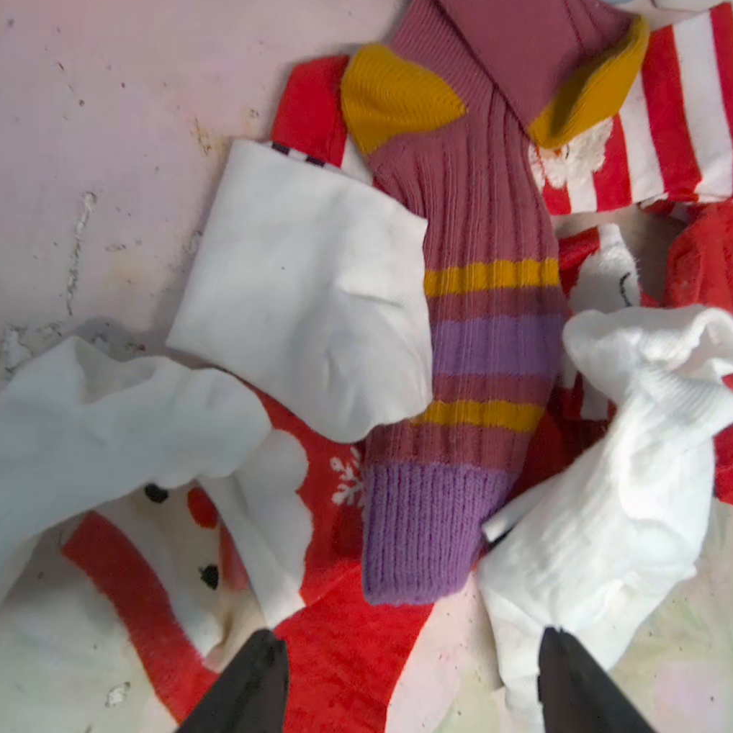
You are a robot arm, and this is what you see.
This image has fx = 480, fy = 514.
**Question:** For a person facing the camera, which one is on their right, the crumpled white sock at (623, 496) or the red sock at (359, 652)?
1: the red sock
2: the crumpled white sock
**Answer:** 1

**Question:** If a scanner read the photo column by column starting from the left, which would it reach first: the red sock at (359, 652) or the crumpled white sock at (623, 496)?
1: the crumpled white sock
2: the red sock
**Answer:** 2

